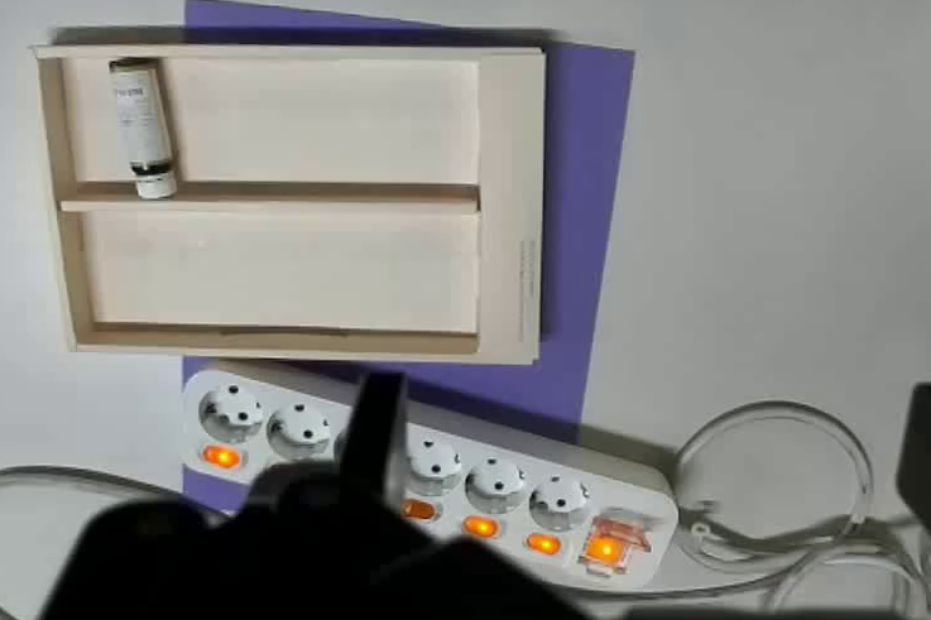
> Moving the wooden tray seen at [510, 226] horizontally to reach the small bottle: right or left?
Left
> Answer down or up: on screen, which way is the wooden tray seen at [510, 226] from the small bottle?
Down
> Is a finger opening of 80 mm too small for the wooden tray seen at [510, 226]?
Yes
